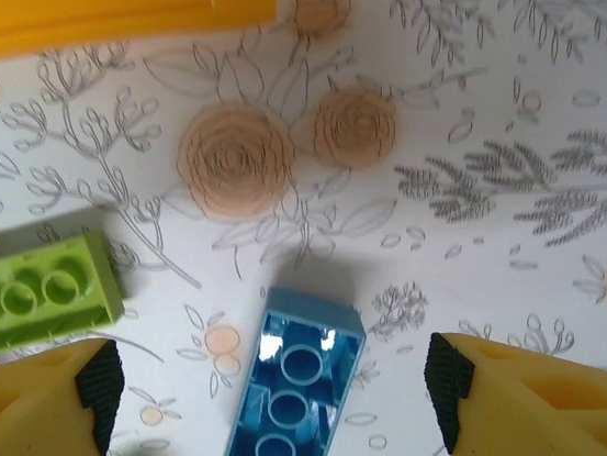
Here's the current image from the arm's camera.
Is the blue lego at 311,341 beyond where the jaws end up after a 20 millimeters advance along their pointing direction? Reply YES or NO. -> YES
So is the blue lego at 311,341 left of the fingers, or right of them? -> Right
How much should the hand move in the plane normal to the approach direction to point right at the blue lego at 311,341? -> 13 millimeters to the right and 29 millimeters down
